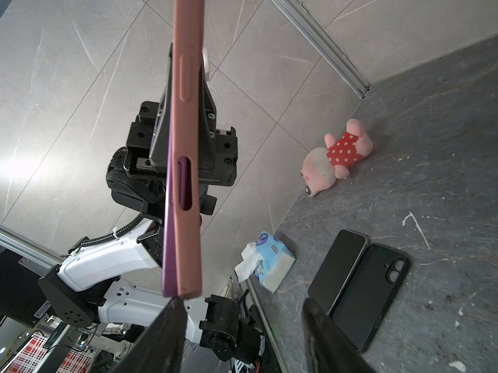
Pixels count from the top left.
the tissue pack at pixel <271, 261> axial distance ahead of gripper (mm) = 321
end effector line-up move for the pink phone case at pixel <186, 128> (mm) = left by 25 and up by 69
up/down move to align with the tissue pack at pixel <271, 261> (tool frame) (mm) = down by 296
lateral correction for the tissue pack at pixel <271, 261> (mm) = right by 62
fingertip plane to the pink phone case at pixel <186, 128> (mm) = 26
